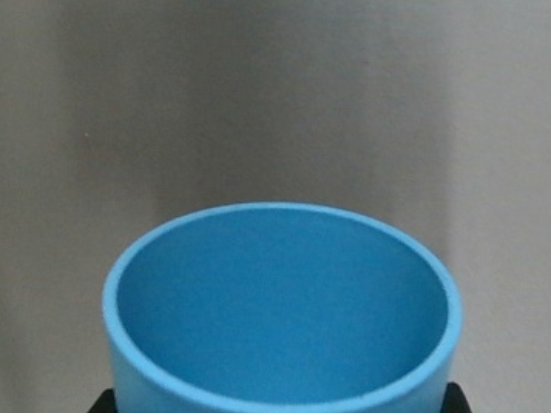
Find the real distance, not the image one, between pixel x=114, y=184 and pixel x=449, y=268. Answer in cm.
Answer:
~13.1 cm.
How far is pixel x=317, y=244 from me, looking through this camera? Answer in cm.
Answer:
~16.8 cm.
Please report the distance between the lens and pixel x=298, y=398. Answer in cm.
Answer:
~18.1 cm.
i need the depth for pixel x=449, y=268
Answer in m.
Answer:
~0.220 m.
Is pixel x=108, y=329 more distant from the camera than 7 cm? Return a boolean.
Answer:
True
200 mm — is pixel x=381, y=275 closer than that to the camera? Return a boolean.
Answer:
True
